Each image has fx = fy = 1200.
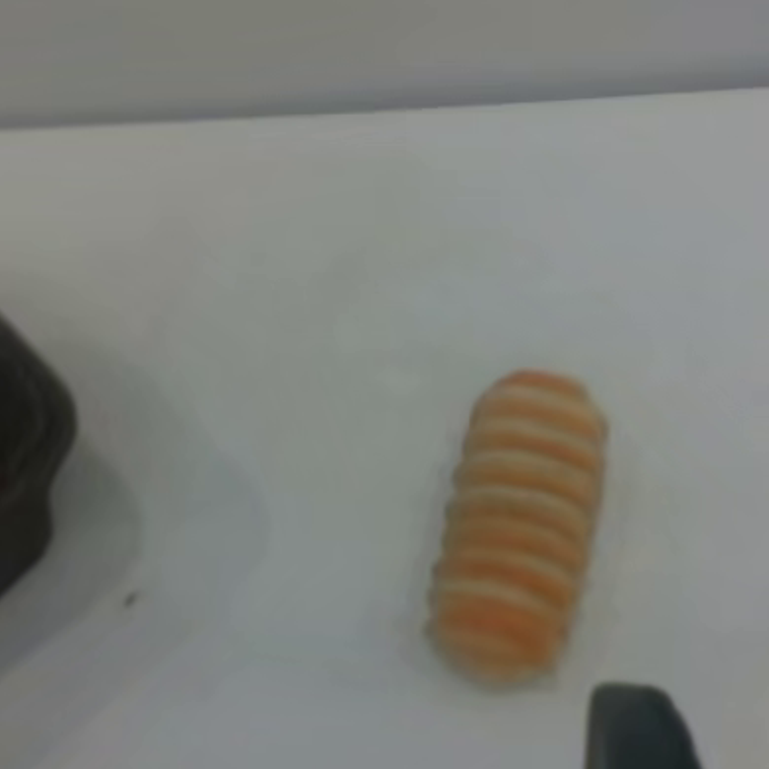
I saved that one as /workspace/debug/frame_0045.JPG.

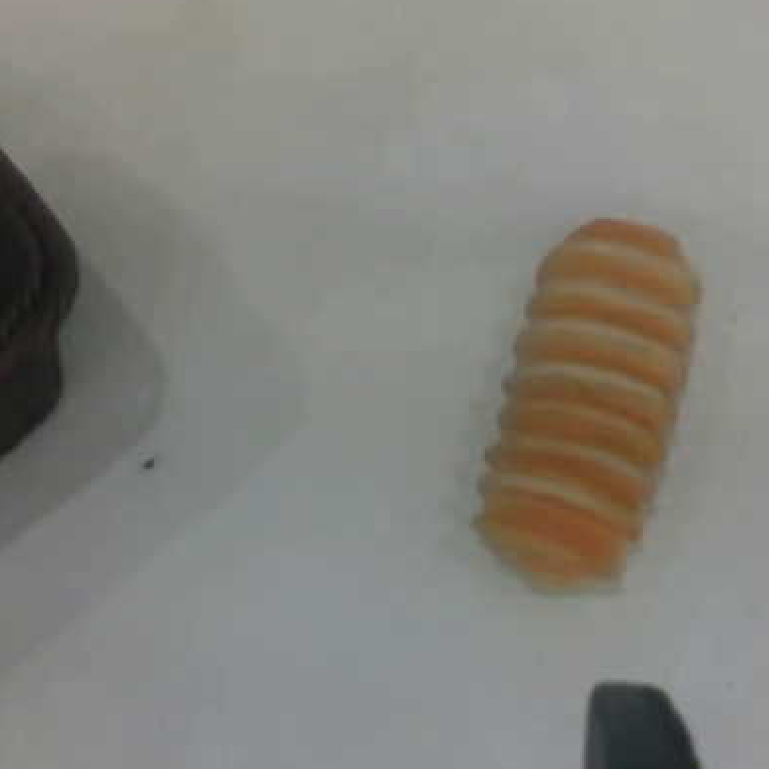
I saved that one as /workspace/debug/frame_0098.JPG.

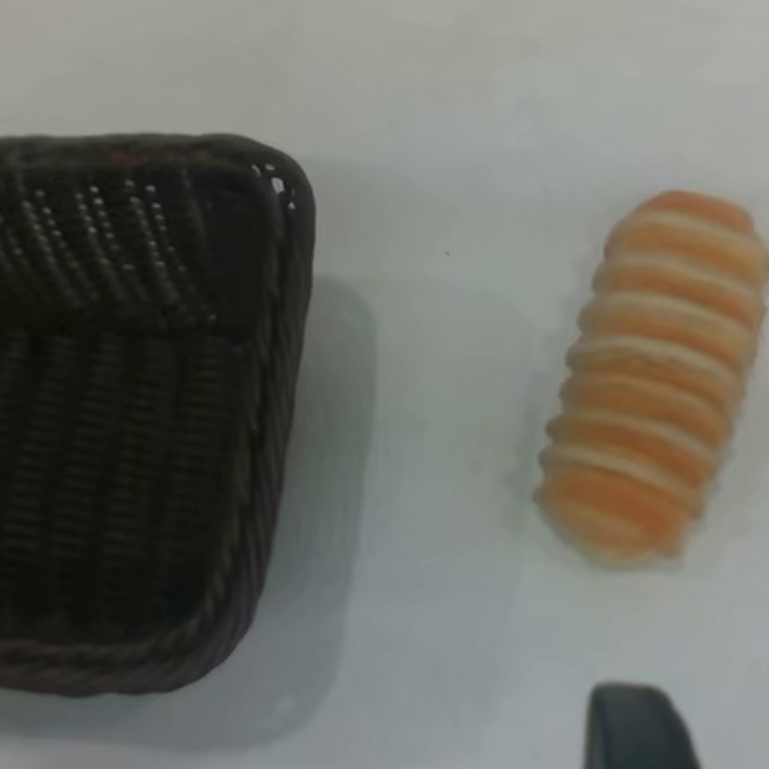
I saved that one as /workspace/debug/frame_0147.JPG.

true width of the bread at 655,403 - 2.4 inches.
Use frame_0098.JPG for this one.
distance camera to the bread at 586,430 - 16.2 inches.
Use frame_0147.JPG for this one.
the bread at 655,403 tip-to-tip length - 5.7 inches.
